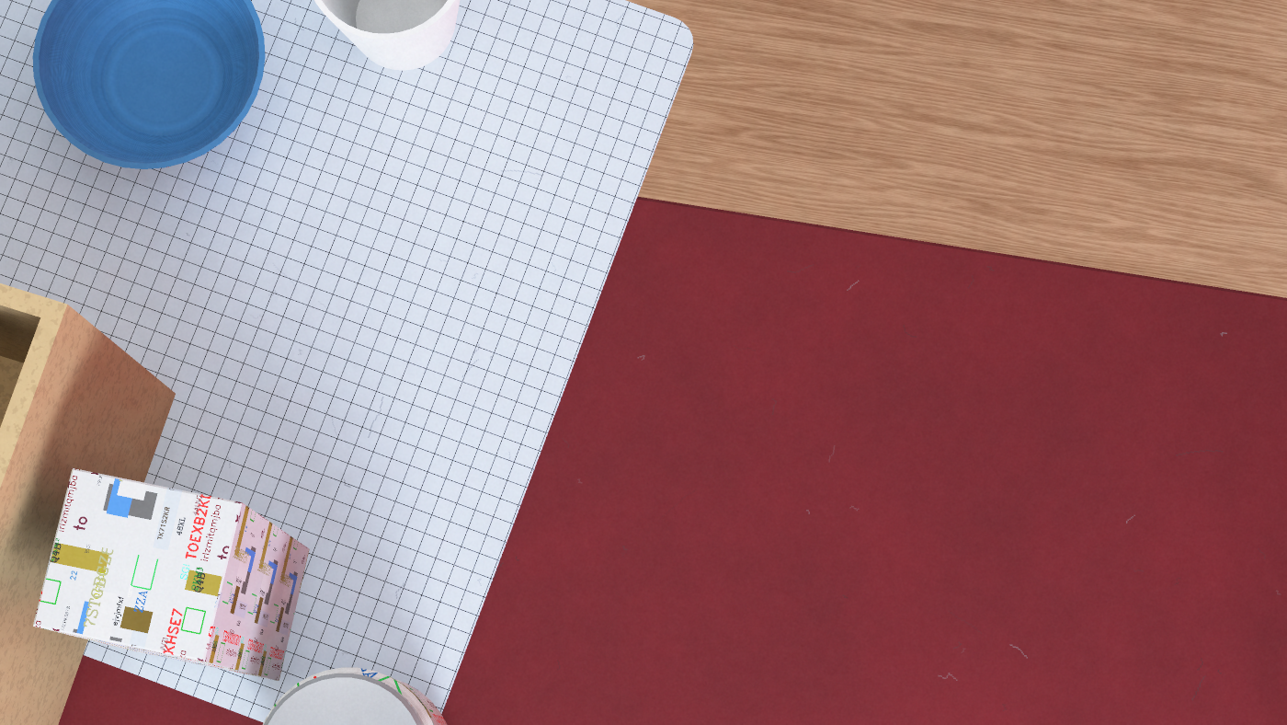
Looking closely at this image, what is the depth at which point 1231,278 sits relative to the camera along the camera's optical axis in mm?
2119

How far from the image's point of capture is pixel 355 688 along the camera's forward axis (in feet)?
3.29

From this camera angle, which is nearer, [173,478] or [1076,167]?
[173,478]

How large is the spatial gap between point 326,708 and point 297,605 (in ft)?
0.42

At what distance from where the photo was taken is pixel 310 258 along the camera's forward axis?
115.3 centimetres

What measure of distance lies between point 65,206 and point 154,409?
128 mm

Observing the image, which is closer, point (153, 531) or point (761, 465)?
point (153, 531)

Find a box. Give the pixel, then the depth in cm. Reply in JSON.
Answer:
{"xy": [172, 575], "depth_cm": 92.7}

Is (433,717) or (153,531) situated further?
(433,717)

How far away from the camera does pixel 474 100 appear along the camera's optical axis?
3.834 feet

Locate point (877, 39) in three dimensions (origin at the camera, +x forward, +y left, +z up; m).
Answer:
(2.161, -0.225, 0.311)

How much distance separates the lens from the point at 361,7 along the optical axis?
1173 mm

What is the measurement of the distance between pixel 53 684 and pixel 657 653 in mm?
294

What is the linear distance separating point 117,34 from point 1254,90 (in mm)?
1311

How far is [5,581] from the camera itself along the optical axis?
956 millimetres

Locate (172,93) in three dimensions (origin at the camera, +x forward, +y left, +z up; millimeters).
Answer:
(1165, 245, 140)

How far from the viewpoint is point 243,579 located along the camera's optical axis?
969mm

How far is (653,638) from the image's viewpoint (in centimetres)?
112.0
